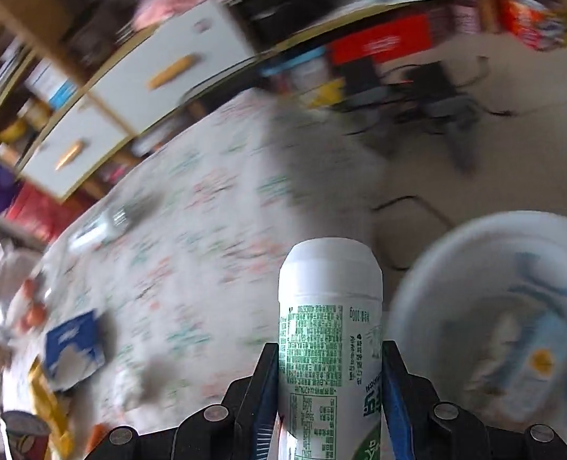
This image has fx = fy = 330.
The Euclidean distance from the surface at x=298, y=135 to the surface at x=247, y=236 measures 14.2 cm.
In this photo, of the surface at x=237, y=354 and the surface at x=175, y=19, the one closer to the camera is the surface at x=237, y=354.
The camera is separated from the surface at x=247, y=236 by 27.1 cm.
